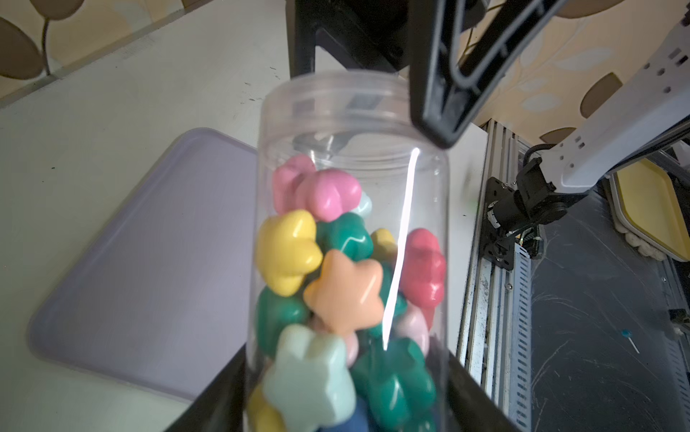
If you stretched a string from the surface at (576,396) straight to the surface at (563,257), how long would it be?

9.6 inches

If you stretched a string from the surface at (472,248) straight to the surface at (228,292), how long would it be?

16.5 inches

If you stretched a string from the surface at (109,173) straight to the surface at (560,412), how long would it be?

28.6 inches

